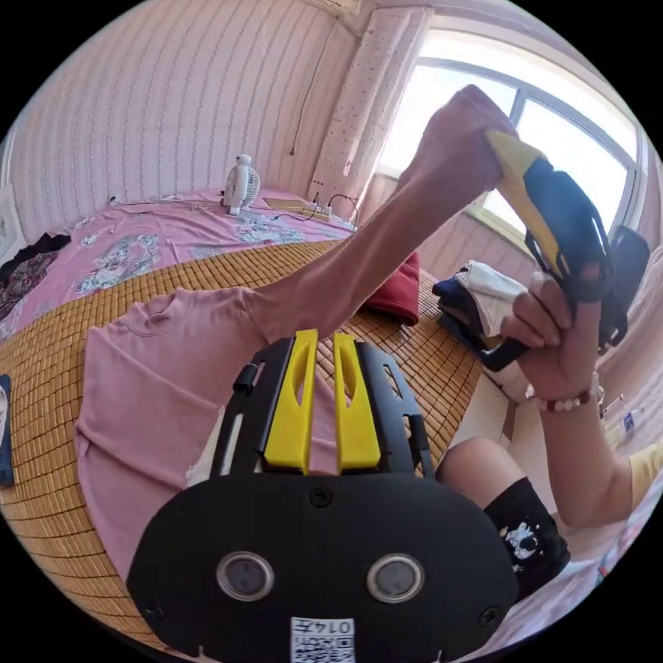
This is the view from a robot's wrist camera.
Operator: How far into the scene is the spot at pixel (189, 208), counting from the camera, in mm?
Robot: 1072 mm
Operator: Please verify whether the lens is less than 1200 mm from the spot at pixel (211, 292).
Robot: Yes
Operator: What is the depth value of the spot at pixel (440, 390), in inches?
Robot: 20.6 in
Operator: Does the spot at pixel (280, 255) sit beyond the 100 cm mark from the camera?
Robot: No
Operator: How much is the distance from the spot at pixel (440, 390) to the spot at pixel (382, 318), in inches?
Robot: 11.5 in
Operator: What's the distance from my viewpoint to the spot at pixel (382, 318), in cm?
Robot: 68.4 cm
